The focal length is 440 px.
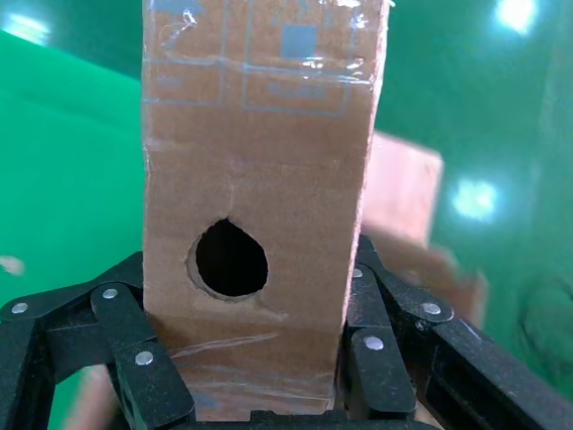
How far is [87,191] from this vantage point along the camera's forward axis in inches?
19.94

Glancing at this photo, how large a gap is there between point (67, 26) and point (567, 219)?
2.354 feet

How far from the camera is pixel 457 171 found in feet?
2.031

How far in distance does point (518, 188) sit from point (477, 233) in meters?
0.089

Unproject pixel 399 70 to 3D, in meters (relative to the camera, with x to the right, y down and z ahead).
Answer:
(0.152, -0.196, 0.610)

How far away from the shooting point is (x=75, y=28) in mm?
517

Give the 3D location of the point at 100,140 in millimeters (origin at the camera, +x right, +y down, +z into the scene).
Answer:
(-226, -90, 512)

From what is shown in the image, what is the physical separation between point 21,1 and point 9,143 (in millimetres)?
178

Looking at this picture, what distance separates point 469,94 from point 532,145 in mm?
116

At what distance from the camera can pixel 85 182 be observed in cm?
50.6

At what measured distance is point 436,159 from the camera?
1.997ft

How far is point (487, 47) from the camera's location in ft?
2.104

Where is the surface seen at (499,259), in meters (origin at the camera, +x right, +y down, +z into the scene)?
(0.289, 0.061, 0.624)

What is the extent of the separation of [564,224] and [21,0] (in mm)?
778

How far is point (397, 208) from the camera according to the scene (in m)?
0.592

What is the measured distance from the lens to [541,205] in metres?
0.644

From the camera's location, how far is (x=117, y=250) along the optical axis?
0.510m

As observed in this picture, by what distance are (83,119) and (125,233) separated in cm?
14.7
